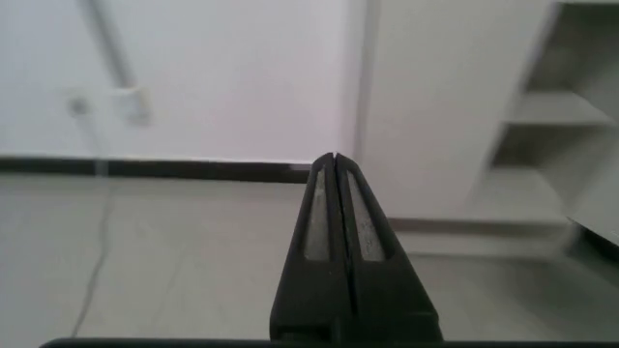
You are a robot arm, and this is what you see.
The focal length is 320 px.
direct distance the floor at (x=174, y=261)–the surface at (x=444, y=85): 60.3 cm
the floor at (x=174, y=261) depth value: 66.4 cm
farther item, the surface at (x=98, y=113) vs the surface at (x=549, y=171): the surface at (x=98, y=113)
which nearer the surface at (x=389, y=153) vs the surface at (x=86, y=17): the surface at (x=389, y=153)
